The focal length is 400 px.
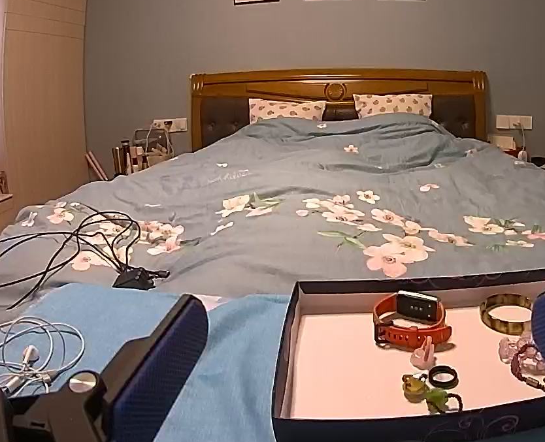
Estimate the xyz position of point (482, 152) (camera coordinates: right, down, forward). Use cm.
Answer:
(97.1, -31.5, 167.5)

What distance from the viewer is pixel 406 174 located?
138.3cm

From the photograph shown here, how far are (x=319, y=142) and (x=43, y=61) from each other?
6.305 feet

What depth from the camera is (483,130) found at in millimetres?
2111

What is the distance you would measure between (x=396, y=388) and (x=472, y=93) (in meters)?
2.268

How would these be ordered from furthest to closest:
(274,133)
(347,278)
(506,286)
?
(274,133) → (347,278) → (506,286)

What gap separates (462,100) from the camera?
207.1 cm

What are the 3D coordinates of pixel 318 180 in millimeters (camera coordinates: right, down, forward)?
(125, -110, 1085)

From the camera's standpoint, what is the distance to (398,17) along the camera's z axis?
6.888ft

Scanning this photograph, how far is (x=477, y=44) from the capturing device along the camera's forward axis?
2.041m

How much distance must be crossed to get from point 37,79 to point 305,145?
72.19 inches

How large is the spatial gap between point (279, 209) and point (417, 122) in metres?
1.406

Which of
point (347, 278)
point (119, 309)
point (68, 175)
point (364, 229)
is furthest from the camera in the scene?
point (68, 175)

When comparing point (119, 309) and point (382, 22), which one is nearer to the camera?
point (119, 309)

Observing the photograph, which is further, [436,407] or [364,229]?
[364,229]

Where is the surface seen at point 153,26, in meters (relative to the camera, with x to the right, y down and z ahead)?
(-0.869, -1.266, 2.431)

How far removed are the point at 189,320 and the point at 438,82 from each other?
2367 mm

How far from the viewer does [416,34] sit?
2.108 meters

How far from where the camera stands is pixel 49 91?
230.9 centimetres

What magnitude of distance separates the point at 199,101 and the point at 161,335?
8.196 feet

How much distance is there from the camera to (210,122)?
2424mm

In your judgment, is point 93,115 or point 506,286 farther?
point 93,115

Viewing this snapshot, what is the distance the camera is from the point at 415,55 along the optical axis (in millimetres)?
2148
